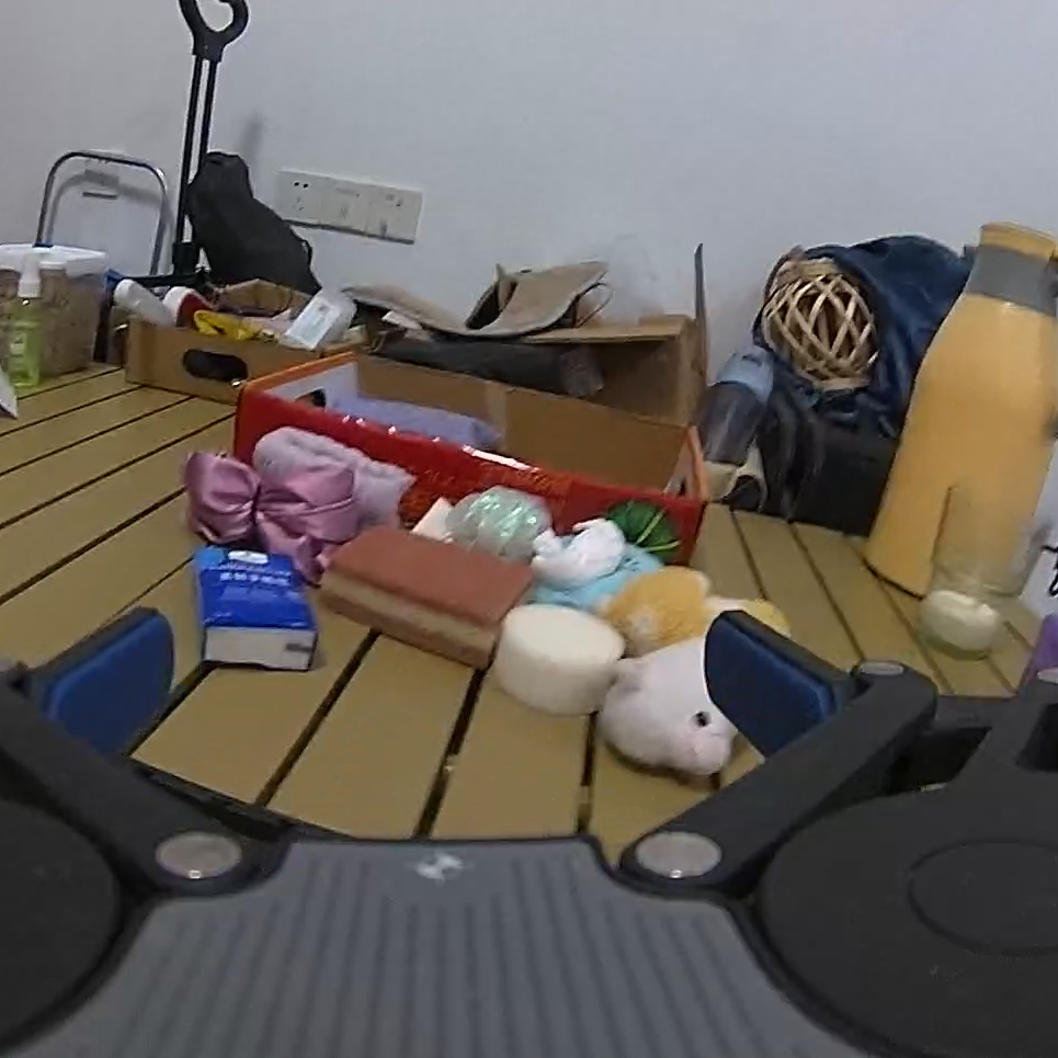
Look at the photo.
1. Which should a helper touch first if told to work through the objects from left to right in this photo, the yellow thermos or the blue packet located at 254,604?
the blue packet
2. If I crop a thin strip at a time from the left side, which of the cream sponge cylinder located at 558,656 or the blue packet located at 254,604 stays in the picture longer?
the cream sponge cylinder
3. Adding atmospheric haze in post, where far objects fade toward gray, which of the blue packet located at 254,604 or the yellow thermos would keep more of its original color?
the blue packet
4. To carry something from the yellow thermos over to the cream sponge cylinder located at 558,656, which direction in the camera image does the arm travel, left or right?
left
